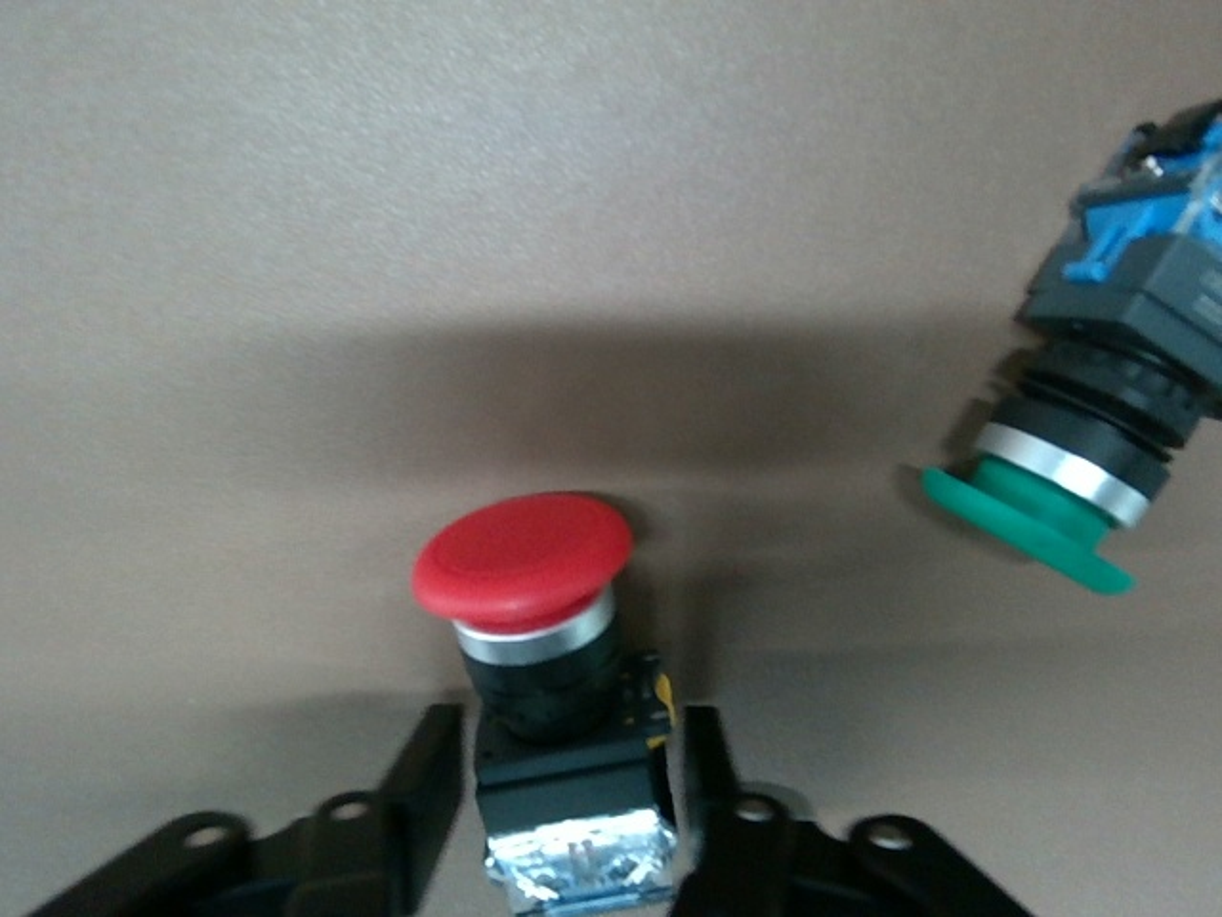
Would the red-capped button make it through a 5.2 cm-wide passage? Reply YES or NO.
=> YES.
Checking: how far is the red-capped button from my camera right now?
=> Estimated at 12.5 cm.
